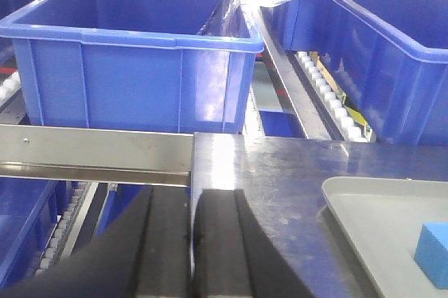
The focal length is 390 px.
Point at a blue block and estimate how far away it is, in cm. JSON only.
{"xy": [435, 254], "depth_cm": 29.3}
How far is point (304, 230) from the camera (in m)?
0.358
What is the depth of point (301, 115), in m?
0.635
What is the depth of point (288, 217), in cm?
37.7
